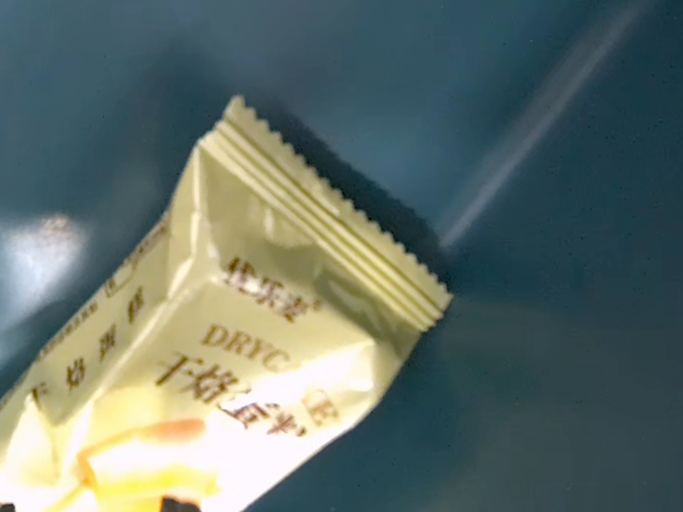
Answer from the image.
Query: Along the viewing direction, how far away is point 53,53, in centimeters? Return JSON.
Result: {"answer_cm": 8.2}
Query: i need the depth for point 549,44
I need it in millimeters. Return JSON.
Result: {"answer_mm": 116}
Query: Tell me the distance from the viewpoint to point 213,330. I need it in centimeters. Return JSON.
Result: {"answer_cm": 9.6}
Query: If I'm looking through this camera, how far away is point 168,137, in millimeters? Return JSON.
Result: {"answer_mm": 97}
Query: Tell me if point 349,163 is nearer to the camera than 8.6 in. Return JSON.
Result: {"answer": true}
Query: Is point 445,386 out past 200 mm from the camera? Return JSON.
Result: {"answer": false}
